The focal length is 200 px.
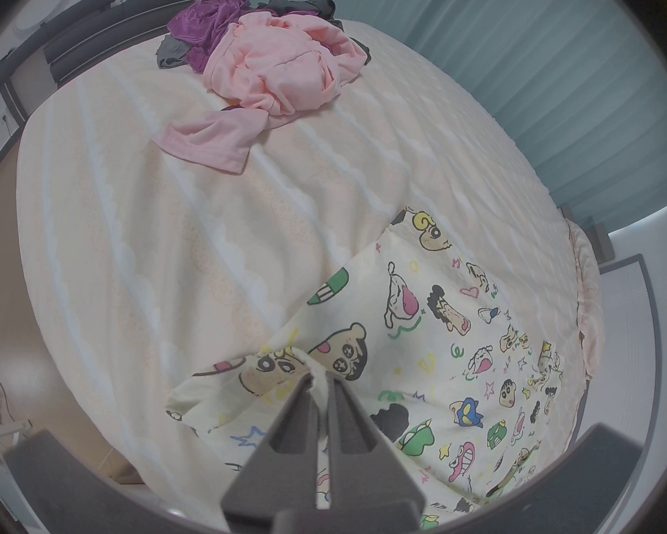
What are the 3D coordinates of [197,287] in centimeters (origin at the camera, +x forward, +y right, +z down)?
(12.1, -9.5, 1.4)

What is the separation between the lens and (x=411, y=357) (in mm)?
153

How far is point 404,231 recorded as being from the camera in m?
0.172

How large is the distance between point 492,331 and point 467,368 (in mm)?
69

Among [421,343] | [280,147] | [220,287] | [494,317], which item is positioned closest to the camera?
[220,287]

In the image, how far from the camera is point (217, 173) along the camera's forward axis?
0.496 ft

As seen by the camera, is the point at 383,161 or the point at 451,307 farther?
the point at 383,161

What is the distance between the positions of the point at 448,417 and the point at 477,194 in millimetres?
330

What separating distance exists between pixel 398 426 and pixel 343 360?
2.57 inches

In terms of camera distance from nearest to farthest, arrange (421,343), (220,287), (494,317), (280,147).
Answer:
(220,287) < (421,343) < (280,147) < (494,317)

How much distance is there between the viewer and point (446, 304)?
0.604 feet

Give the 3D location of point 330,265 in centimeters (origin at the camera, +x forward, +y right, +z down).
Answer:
(15.8, -0.3, -0.1)

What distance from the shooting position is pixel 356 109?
0.246m

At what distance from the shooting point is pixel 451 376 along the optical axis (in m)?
0.167

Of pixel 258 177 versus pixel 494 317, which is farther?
pixel 494 317

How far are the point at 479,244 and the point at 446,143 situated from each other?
20.6 cm

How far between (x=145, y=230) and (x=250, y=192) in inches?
3.66

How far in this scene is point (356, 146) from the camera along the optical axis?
21.8cm

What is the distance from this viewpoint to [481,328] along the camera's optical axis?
19.6 centimetres

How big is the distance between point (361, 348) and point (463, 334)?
0.121m

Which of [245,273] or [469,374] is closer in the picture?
[245,273]

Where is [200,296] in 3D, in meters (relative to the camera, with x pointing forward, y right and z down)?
(0.120, -0.092, 0.020)

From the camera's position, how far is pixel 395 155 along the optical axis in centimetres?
23.5
